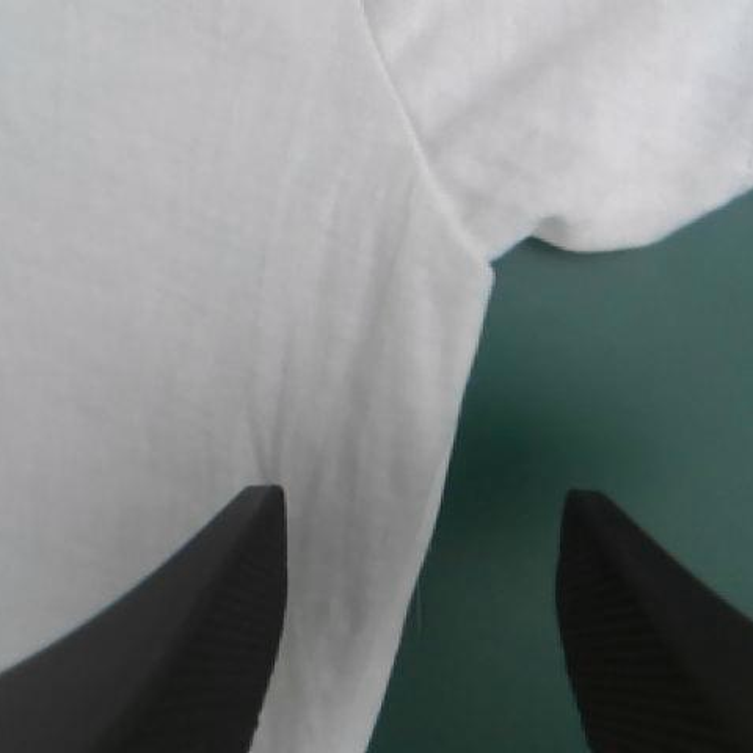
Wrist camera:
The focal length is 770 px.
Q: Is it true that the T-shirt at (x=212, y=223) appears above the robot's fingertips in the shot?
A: Yes.
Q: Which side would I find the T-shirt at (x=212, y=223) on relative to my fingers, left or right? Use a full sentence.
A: To center on the T-shirt, the arm must translate left.
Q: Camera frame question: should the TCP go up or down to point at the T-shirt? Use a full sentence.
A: To point right at the T-shirt, the image-frame shift for the gripper is up.
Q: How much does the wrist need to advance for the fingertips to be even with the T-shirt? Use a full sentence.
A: Projected onto the approach axis, the distance from the fingertips to the T-shirt comes to 4.8 centimeters.
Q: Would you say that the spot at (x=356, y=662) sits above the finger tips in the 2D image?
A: No.
